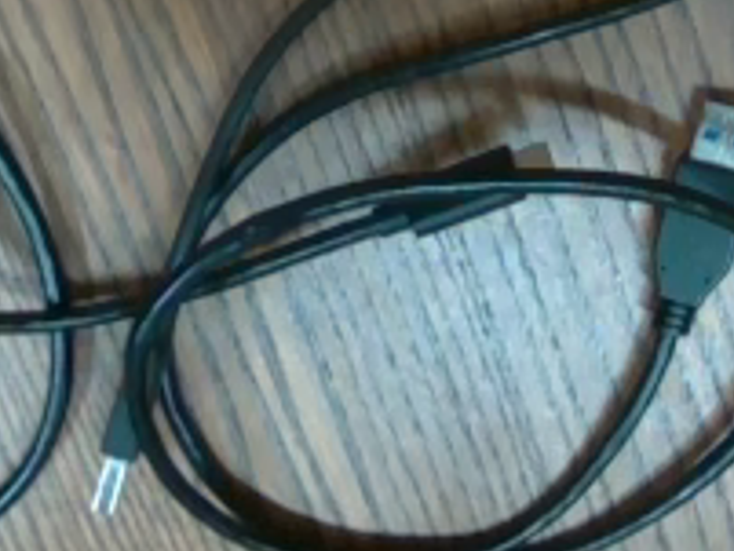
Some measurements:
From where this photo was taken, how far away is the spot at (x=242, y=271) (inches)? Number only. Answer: 9.8
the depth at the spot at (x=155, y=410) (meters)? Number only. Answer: 0.261
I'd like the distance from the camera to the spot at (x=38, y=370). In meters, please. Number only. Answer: 0.260
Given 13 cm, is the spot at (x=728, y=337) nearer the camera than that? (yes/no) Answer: No
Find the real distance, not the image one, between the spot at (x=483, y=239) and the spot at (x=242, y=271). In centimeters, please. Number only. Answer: 5.1
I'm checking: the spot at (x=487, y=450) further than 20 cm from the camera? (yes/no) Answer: Yes
